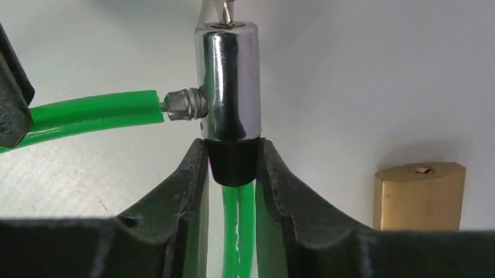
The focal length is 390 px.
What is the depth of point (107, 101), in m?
0.126
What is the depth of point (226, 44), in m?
0.123
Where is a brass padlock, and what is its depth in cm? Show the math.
Location: (420, 187)
Edges: (375, 196), (462, 196)
Size in pixels = 462 − 375 = 87 px
Physical size ≈ 4.8 cm
Distance = focal length × physical size ÷ size in pixels = 390 × 4.8 ÷ 87 = 21.5 cm
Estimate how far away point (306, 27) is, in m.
0.184
